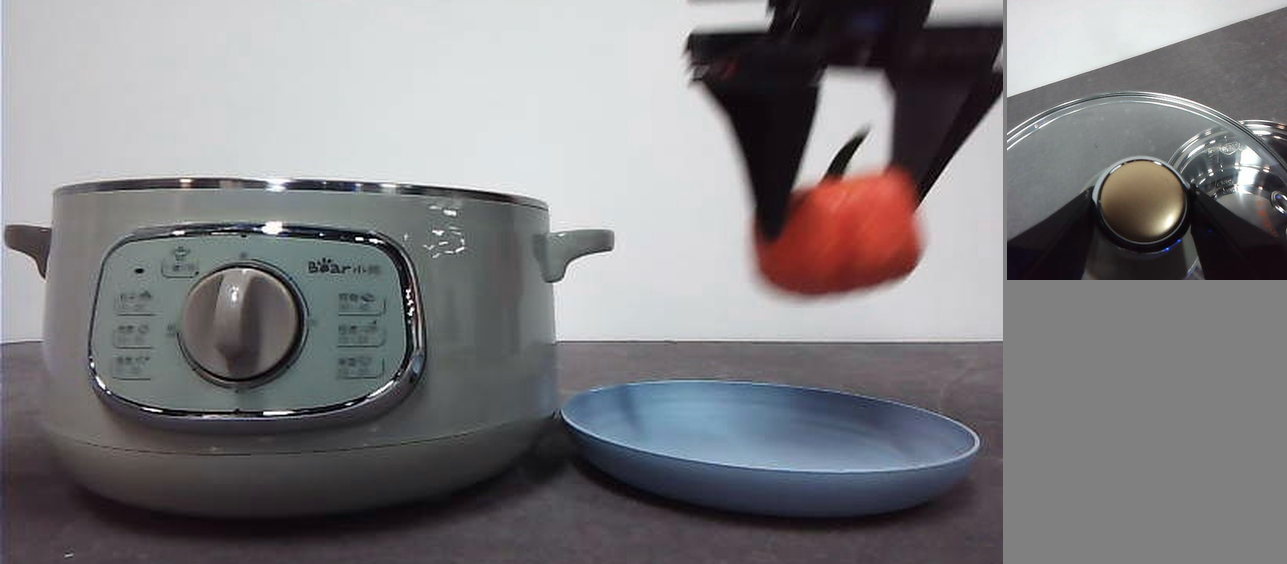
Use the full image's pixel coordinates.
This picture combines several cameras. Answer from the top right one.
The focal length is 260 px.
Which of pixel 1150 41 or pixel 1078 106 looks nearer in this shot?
pixel 1078 106

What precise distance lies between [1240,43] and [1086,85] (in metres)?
0.447

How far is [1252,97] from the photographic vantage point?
0.606 metres

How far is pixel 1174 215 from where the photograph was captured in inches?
4.21

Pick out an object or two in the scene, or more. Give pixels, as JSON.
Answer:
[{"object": "glass lid", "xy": [1038, 163]}]

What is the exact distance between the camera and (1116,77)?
753mm

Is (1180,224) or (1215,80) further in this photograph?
(1215,80)

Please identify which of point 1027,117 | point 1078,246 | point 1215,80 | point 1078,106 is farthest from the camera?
point 1027,117

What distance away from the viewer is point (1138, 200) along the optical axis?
10.9cm

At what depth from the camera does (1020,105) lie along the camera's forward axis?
75.3cm

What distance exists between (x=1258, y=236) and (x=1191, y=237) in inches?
2.26

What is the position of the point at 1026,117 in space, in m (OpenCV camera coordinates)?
(-0.326, -0.059, 0.711)

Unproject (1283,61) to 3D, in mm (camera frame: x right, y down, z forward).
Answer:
(337, -194, 664)

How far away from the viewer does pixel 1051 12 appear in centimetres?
64.5

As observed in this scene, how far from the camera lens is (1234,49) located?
73.4cm

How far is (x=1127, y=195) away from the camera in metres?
0.110

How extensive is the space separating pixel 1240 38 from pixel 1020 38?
0.595 metres

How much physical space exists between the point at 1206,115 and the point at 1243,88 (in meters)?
0.475
